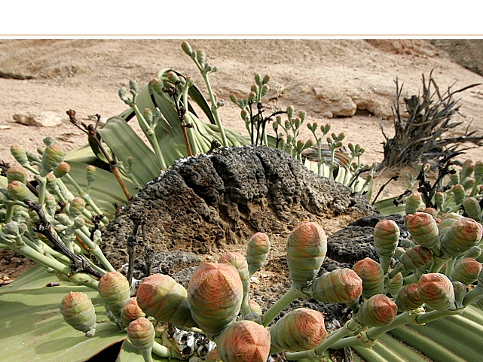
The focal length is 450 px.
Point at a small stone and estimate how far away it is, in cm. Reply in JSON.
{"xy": [38, 119], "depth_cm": 154.6}
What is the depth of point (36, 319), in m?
0.52
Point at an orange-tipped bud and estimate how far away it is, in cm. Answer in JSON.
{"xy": [215, 296], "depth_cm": 28.6}
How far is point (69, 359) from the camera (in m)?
0.47
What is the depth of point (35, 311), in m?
0.53
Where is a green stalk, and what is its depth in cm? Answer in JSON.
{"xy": [214, 106], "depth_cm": 83.4}
